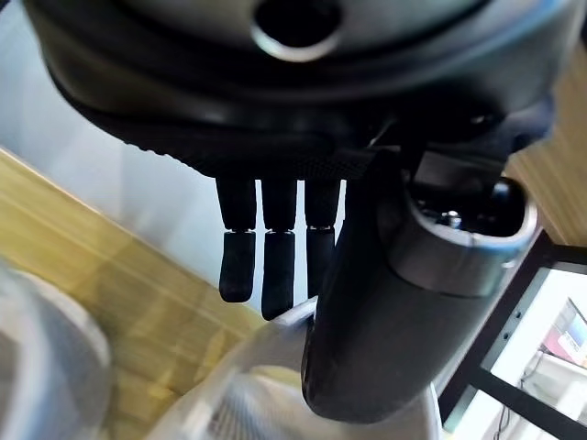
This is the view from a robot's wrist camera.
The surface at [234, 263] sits 14.5 centimetres from the camera.
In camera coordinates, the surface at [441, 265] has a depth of 5.6 centimetres.
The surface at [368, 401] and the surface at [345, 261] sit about 4.9 centimetres from each other.
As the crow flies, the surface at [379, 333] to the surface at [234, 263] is 9.5 centimetres.
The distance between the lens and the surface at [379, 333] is 6.8 centimetres.
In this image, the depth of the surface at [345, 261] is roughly 6.4 centimetres.
